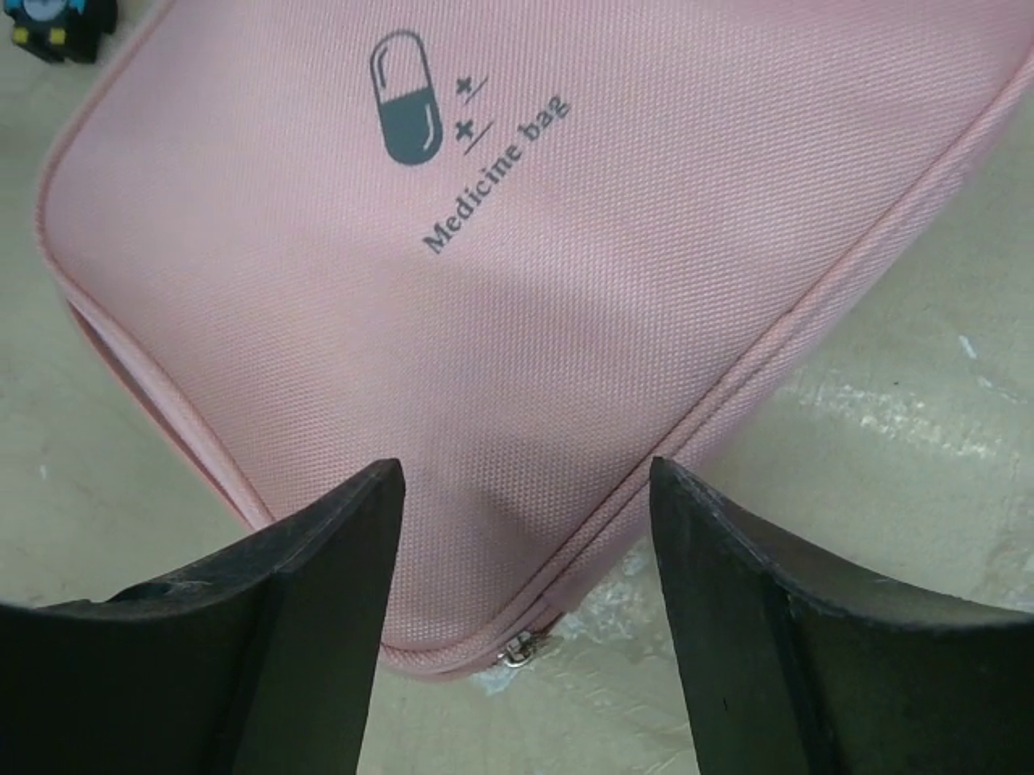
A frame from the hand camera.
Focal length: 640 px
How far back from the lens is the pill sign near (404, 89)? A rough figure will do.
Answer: 17 centimetres
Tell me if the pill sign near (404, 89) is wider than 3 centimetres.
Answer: no
